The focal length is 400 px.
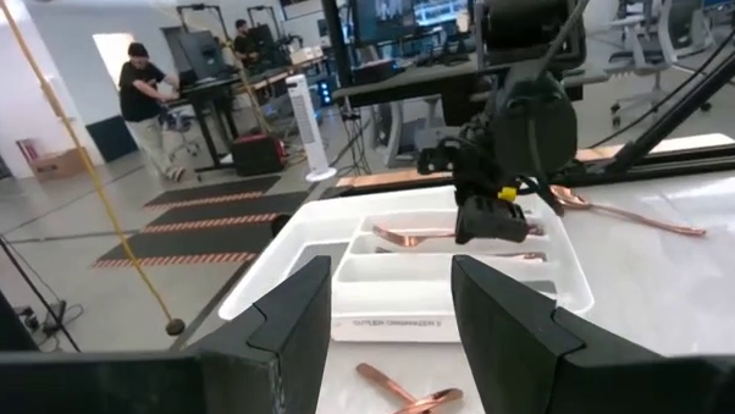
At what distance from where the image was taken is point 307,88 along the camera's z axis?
3.318m

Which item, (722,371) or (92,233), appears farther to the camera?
(92,233)

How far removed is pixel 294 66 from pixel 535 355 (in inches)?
196.43

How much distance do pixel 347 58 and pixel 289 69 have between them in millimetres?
3722

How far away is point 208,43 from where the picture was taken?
3.979 metres

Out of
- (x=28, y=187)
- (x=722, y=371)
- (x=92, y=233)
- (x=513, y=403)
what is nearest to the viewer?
(x=722, y=371)

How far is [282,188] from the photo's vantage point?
3.519 metres

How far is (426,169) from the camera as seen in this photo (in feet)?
1.302

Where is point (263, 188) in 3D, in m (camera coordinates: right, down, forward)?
(-0.963, -0.169, 3.635)

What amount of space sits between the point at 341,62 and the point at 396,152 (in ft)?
2.735

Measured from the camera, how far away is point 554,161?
302 millimetres

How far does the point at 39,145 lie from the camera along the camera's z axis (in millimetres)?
5418

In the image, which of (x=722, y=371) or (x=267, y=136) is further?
(x=267, y=136)

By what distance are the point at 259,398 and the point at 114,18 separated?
21.856ft

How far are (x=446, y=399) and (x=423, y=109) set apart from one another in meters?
2.030

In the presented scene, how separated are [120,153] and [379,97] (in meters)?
5.795

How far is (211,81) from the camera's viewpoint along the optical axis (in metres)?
3.964

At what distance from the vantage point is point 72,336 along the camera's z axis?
2103 millimetres

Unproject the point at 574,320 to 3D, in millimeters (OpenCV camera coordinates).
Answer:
(36, 20, 70)

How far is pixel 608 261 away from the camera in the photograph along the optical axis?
1.509ft

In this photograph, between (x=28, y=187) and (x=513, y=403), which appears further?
(x=28, y=187)

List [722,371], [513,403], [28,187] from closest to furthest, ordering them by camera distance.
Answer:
[722,371], [513,403], [28,187]

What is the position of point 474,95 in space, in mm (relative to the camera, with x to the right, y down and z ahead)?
(307, -320, 1141)
